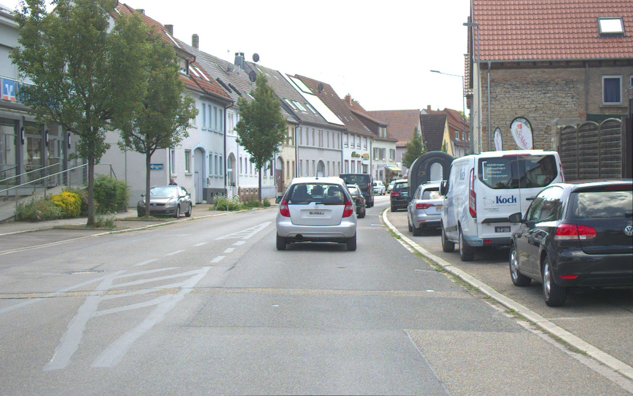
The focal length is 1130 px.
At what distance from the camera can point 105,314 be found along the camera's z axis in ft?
42.1

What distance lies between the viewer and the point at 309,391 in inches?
323

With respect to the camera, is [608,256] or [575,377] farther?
[608,256]

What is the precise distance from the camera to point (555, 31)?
54.6 m

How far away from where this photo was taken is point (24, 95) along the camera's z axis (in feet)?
151

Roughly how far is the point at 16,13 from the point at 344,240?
24.9 meters

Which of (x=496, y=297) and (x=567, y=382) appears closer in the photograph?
(x=567, y=382)

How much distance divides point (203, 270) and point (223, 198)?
43.7 meters

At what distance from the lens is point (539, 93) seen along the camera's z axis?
5388 centimetres

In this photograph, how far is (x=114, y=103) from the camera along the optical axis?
128 feet

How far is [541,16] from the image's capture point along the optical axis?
55221 mm

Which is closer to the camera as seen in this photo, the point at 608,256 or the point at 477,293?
the point at 608,256

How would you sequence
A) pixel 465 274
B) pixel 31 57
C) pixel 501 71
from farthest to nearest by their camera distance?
pixel 501 71
pixel 31 57
pixel 465 274

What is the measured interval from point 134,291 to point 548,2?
43.8 meters

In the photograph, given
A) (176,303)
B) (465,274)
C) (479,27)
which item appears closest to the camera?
(176,303)

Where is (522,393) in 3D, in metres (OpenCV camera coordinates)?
(1.52, 1.46, 8.29)

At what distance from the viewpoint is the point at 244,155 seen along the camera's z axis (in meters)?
79.0

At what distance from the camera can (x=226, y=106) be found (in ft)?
239

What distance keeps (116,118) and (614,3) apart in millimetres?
27457

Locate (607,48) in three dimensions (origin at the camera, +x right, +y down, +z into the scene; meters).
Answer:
(13.92, -6.86, 53.64)

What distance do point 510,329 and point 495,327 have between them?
157mm

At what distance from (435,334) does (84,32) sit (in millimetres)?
29327

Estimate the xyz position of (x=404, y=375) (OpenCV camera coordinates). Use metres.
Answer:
(0.72, 1.44, 9.04)
